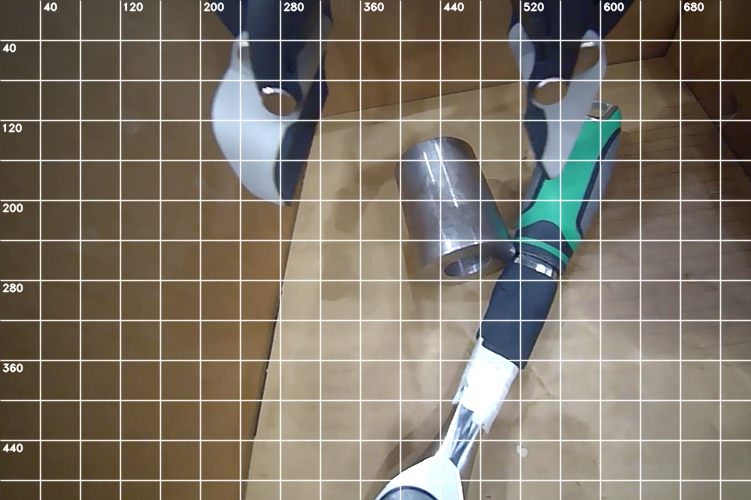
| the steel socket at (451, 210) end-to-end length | 6.1cm |
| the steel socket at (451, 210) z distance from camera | 12.9cm |
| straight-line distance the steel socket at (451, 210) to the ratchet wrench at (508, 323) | 4.5cm |
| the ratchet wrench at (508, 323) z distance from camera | 11.9cm |
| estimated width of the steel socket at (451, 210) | 3.6cm |
